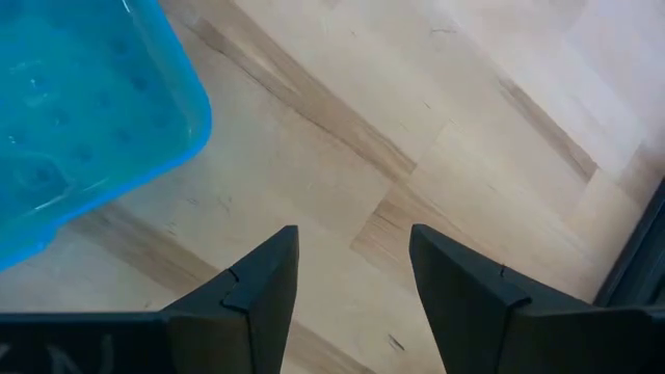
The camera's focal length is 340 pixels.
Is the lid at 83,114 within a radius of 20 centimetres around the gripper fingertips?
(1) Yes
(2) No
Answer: (1) Yes
